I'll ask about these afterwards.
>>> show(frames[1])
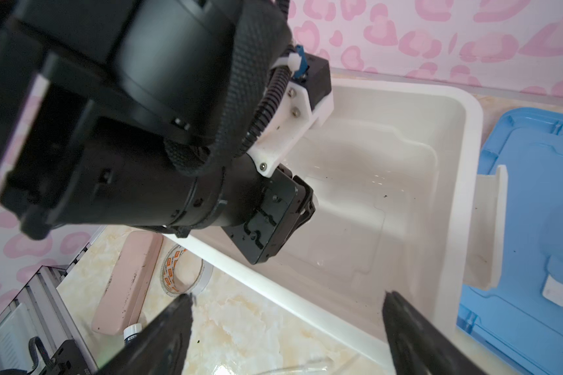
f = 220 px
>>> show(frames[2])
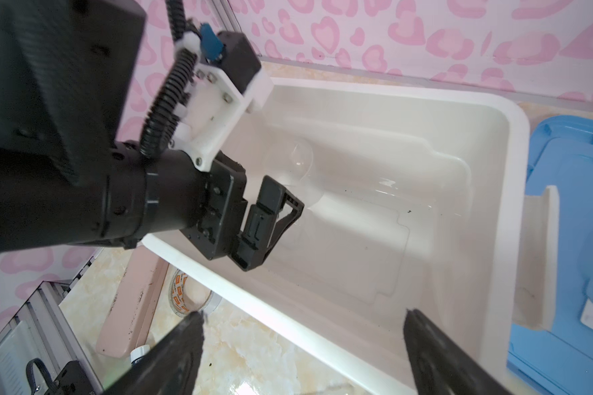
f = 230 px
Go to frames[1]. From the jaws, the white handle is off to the right as seen in the photo.
